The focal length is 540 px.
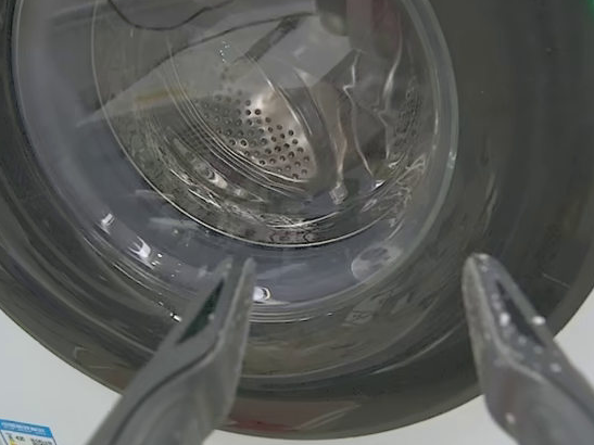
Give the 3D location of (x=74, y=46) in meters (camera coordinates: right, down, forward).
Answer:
(-0.157, -0.125, 0.397)

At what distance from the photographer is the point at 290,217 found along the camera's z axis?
0.442m

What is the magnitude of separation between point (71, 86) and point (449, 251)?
29.7 centimetres

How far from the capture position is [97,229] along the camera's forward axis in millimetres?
437

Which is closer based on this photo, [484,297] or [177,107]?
[484,297]

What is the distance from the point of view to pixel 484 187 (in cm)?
31.9

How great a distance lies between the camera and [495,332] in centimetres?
8.9

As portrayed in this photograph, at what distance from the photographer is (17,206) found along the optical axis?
420mm

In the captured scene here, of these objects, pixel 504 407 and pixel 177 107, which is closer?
pixel 504 407

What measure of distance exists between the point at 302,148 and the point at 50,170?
7.48 inches

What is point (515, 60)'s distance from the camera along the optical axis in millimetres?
277

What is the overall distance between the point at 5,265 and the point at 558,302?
0.406m

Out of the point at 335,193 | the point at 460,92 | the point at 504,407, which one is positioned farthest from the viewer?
the point at 335,193

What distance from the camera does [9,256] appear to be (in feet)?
1.416

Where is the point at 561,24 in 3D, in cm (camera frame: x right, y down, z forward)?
(13.1, -9.9, 25.6)

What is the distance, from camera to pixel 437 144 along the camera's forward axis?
0.339 meters

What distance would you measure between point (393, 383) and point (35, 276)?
0.950 ft

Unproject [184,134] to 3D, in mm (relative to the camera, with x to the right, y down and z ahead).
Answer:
(-90, -71, 438)

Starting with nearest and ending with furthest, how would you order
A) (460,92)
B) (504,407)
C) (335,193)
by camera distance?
(504,407) → (460,92) → (335,193)

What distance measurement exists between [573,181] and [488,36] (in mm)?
94

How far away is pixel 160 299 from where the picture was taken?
1.431ft

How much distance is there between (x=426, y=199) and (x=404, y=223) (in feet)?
0.089

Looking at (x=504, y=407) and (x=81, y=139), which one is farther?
(x=81, y=139)
